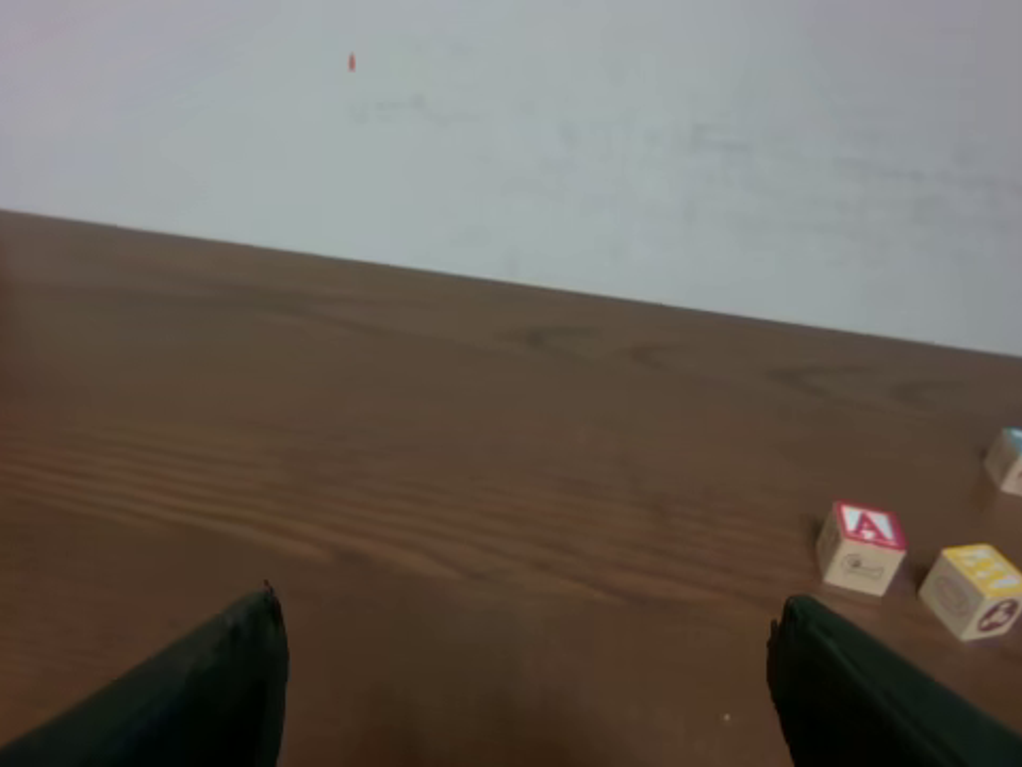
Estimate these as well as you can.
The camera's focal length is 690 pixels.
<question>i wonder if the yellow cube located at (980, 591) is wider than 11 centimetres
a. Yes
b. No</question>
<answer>b</answer>
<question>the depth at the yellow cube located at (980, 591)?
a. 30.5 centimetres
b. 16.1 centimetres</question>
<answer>a</answer>
